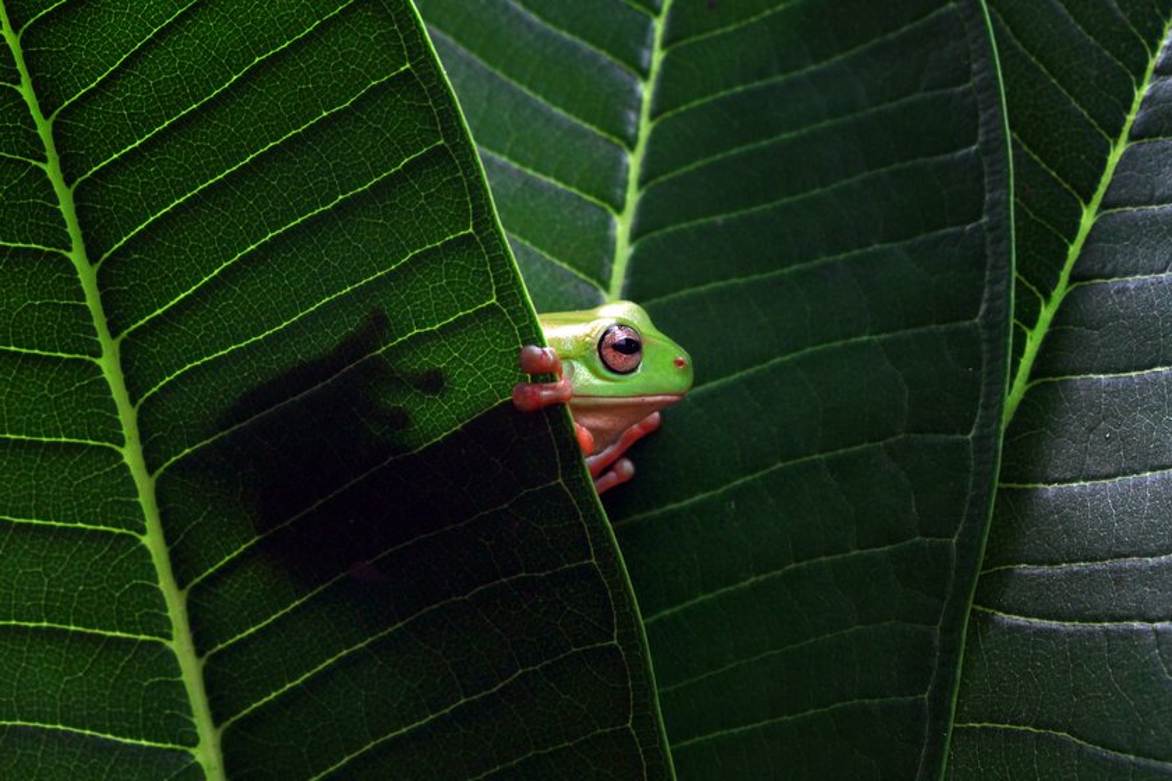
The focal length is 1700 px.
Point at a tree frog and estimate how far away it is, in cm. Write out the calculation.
Location: (606, 381)
Endpoints: (583, 310), (634, 474)
Apparent span = sqrt((634 - 583)^2 + (474 - 310)^2) = 172 px
Physical span: about 2.7 cm
Depth = focal length * physical span / apparent span = 1700 * 2.7 / 172 = 26.7 cm
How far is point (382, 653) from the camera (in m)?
0.220
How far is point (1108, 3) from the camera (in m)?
0.254
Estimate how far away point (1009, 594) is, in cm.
24.7
